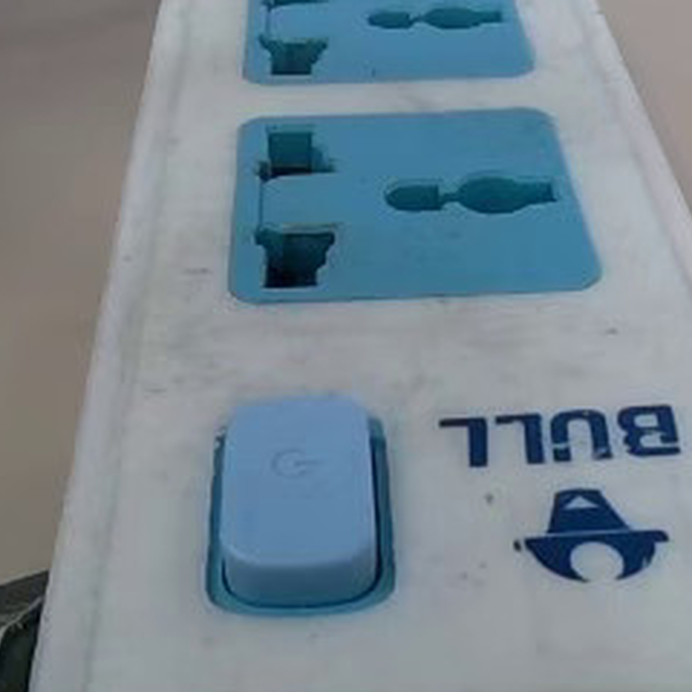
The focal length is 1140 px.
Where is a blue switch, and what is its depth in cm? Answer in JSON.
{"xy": [298, 468], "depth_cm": 7.7}
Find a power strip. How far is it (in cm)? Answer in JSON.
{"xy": [451, 612], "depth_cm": 7.3}
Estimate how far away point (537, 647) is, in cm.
7.1
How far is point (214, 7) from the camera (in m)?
0.14
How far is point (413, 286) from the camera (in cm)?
9.7
